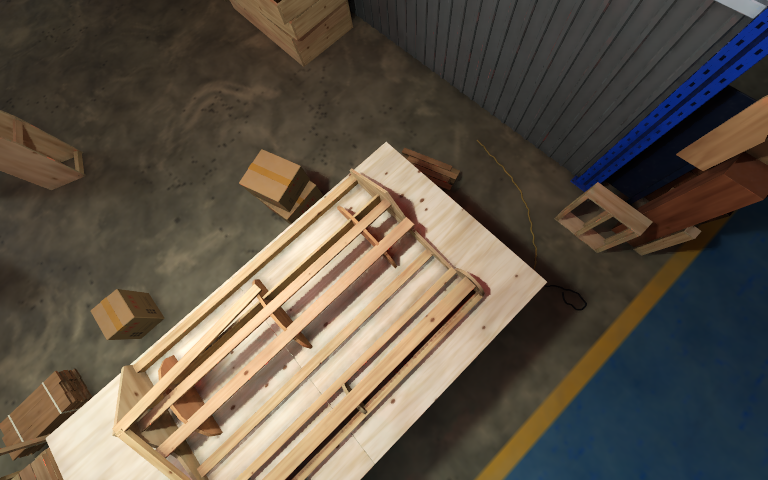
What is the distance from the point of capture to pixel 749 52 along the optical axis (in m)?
1.250

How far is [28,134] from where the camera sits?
2.679 metres

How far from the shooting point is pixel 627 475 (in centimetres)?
189.8

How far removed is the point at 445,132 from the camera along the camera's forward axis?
272.3cm

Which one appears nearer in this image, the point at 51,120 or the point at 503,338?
the point at 503,338

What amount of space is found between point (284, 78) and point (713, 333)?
4.167 metres

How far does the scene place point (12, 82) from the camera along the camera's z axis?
3429mm

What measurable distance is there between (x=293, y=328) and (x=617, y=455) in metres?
2.228

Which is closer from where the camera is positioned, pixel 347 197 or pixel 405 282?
pixel 405 282

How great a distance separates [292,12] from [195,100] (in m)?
1.375

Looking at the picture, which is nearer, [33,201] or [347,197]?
[347,197]

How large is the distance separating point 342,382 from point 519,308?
38.31 inches

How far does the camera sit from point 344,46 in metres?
3.124

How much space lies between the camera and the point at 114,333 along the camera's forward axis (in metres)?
2.172

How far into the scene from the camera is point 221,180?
9.178 ft

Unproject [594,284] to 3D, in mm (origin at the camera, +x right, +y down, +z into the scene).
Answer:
(1578, 334, 2238)

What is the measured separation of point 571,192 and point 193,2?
4.628 meters

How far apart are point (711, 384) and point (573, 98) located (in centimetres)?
212.5

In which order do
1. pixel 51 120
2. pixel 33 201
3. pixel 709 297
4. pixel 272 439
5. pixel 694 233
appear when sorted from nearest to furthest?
pixel 272 439
pixel 694 233
pixel 709 297
pixel 33 201
pixel 51 120

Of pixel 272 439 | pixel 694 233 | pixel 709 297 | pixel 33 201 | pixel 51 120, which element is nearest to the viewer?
pixel 272 439

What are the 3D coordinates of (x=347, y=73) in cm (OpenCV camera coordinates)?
(-36.9, -168.4, 301.9)

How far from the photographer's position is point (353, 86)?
2.966 metres

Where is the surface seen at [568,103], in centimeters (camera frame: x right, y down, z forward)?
(127.7, -94.5, 206.7)
